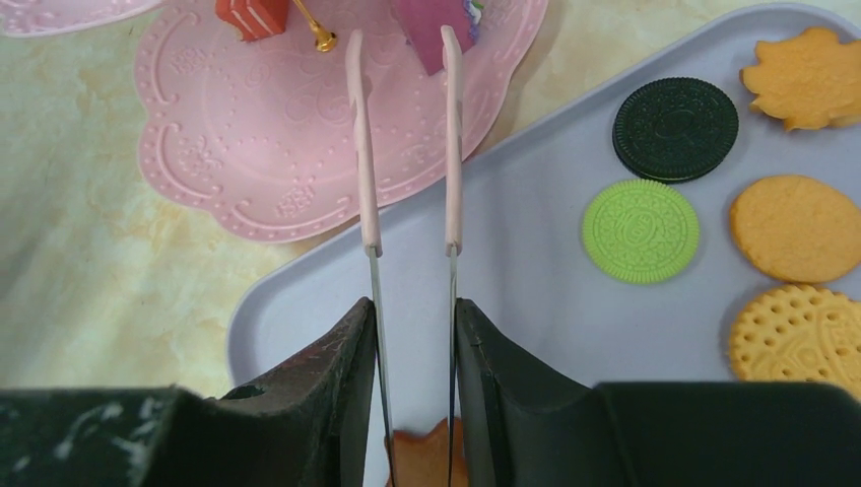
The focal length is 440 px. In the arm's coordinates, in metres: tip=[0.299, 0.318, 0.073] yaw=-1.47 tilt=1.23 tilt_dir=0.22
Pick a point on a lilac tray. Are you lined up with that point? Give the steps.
Lilac tray: at (507, 274)
Spot straight below the gripper: (457, 330)
Gap right in the image ~ 0.024 m
Gap up in the image ~ 0.024 m
Image right, in the arm's axes = (cos(yaw), sin(yaw)) = (cos(-1.47), sin(-1.47)) = (0.101, -0.995)
Image up, in the arm's axes = (-sin(yaw), cos(yaw)) = (0.995, 0.101)
Move = gap right * image right + gap up * image up = 0.024 * (0.101, -0.995) + 0.024 * (0.995, 0.101) = (0.026, -0.021) m
New position = tip + move = (0.299, 0.318) + (0.026, -0.021) = (0.325, 0.297) m
Length of the move = sqrt(0.026**2 + (-0.021)**2) = 0.033 m
Lined up (within 0.02 m)? 0.033 >= 0.02, so no
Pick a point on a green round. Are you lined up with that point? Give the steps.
Green round: at (642, 230)
Spot straight below the gripper: (457, 330)
Gap right in the image ~ 0.081 m
Gap up in the image ~ 0.035 m
Image right, in the arm's axes = (cos(yaw), sin(yaw)) = (cos(-1.47), sin(-1.47)) = (0.101, -0.995)
Image up, in the arm's axes = (-sin(yaw), cos(yaw)) = (0.995, 0.101)
Move = gap right * image right + gap up * image up = 0.081 * (0.101, -0.995) + 0.035 * (0.995, 0.101) = (0.043, -0.077) m
New position = tip + move = (0.299, 0.318) + (0.043, -0.077) = (0.342, 0.241) m
Length of the move = sqrt(0.043**2 + (-0.077)**2) = 0.088 m
Lined up (within 0.02 m)? 0.088 >= 0.02, so no
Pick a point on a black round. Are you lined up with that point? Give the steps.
Black round: at (676, 129)
Spot straight below the gripper: (457, 330)
Gap right in the image ~ 0.099 m
Gap up in the image ~ 0.076 m
Image right, in the arm's axes = (cos(yaw), sin(yaw)) = (cos(-1.47), sin(-1.47)) = (0.101, -0.995)
Image up, in the arm's axes = (-sin(yaw), cos(yaw)) = (0.995, 0.101)
Move = gap right * image right + gap up * image up = 0.099 * (0.101, -0.995) + 0.076 * (0.995, 0.101) = (0.086, -0.091) m
New position = tip + move = (0.299, 0.318) + (0.086, -0.091) = (0.385, 0.227) m
Length of the move = sqrt(0.086**2 + (-0.091)**2) = 0.125 m
Lined up (within 0.02 m)? 0.125 >= 0.02, so no
